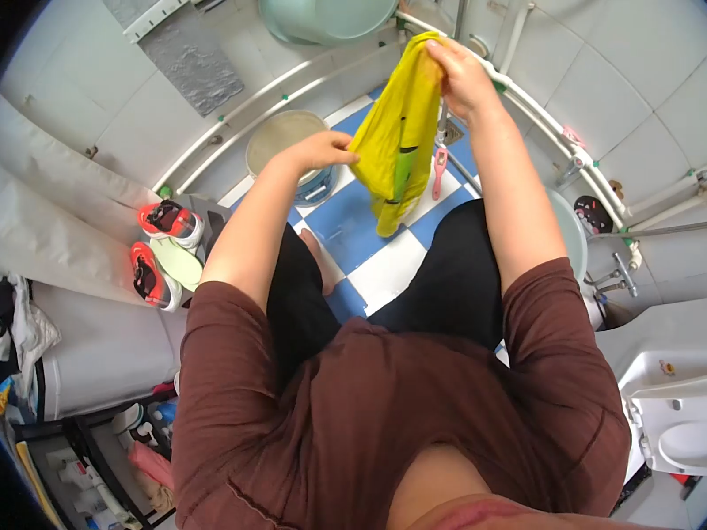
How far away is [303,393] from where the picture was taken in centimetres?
27.6

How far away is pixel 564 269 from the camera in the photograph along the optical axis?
10.20 inches

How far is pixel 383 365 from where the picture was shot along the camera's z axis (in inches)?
11.20

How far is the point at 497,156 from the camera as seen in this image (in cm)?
27.2

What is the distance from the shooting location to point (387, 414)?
21.7cm

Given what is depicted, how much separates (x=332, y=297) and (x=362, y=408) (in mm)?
629

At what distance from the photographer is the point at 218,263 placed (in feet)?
0.960

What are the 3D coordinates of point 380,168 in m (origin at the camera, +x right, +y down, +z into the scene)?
(0.044, -0.165, 0.441)

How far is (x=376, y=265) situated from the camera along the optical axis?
2.764ft

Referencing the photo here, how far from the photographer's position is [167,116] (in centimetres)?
62.5

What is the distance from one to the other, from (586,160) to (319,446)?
0.772 meters

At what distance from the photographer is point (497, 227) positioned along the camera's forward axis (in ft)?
1.020

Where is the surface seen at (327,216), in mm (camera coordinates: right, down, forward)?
(-94, -169, 948)

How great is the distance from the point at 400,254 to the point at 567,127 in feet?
2.063

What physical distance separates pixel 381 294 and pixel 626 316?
814 millimetres

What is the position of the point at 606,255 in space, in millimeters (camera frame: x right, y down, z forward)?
(753, -27, 550)
